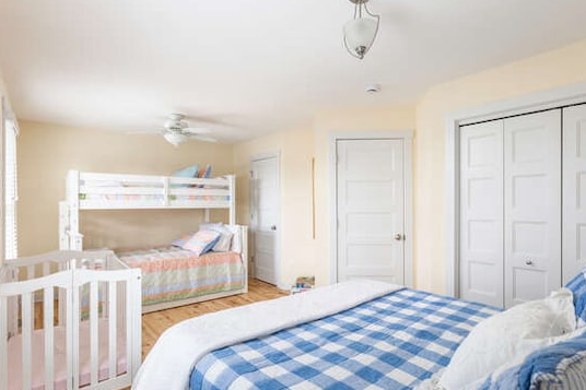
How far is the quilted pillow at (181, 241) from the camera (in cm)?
485.5
